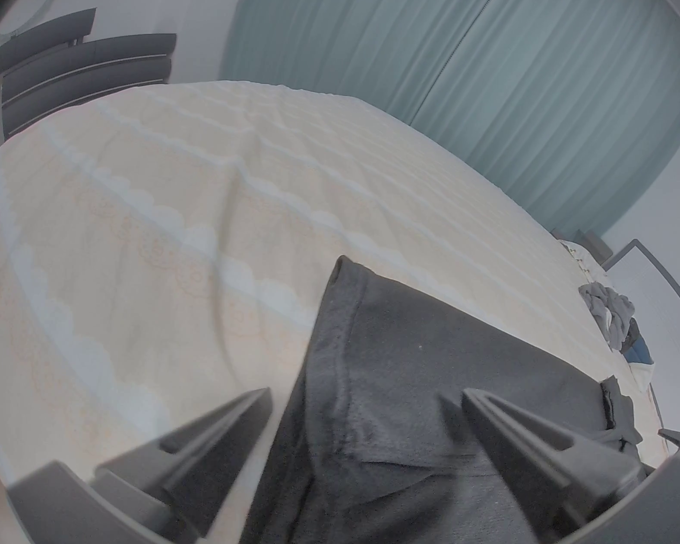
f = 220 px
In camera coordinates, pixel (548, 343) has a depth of 18.4 cm.
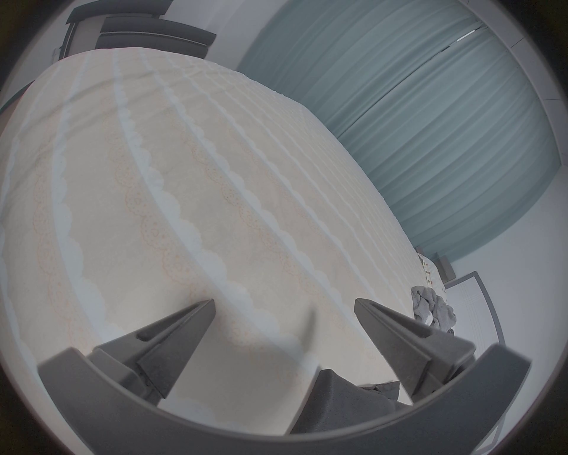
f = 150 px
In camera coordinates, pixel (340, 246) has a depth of 22.3 cm.
